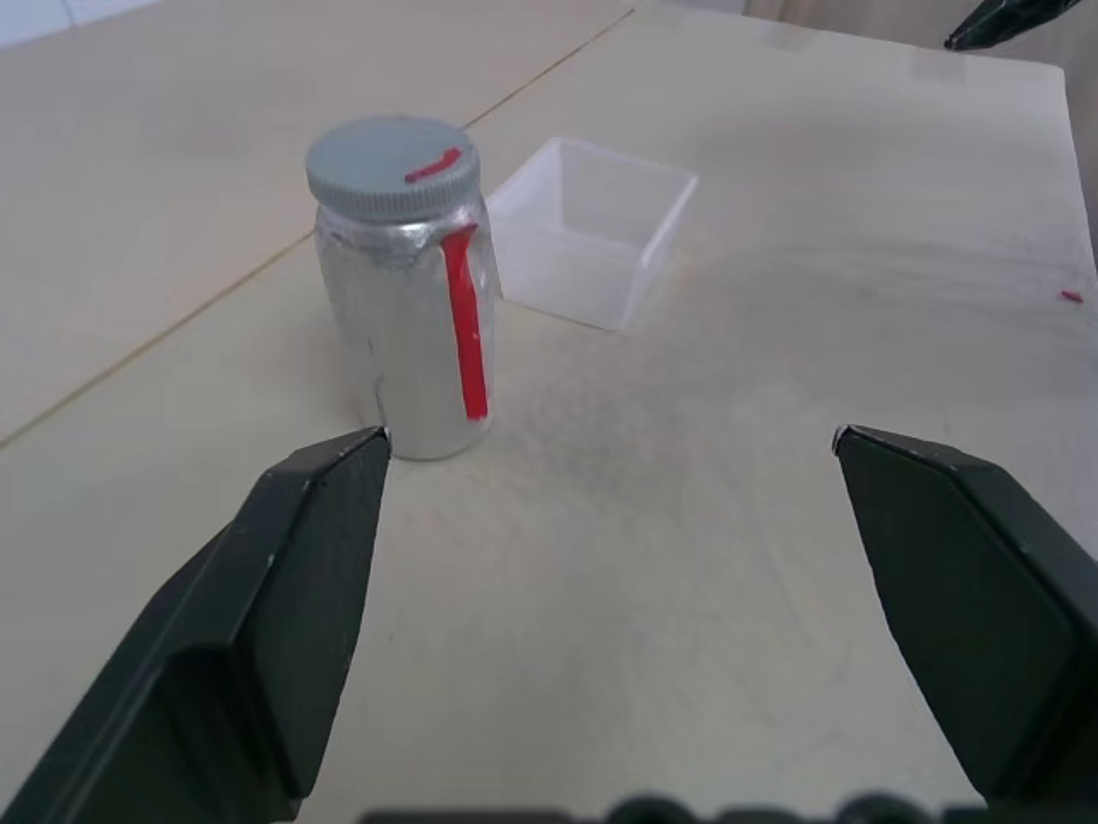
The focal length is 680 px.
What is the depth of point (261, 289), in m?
0.32
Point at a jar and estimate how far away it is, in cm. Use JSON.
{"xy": [395, 181], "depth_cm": 18.3}
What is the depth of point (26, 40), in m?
0.54
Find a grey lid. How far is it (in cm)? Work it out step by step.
Position in the image: (364, 163)
Edge pixels: (307, 168), (479, 168)
Size in pixels = 479 - 307 = 172 px
Actual size ≈ 4.7 cm
Depth = focal length × actual size / size in pixels = 680 × 4.7 / 172 = 18.6 cm
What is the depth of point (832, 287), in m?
0.34
